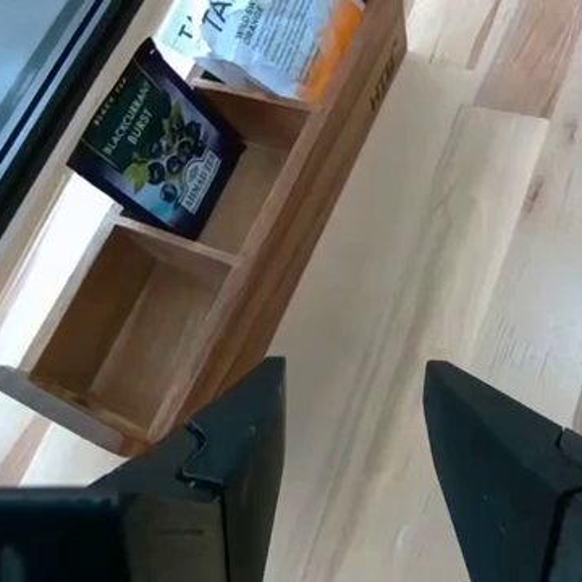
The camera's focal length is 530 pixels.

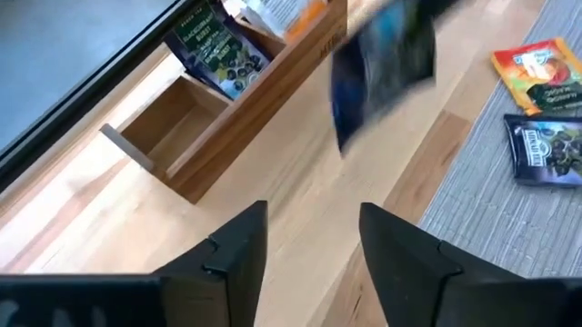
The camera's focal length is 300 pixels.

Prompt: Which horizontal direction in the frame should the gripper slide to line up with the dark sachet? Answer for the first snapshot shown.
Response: left

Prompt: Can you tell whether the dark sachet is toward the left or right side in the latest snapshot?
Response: right

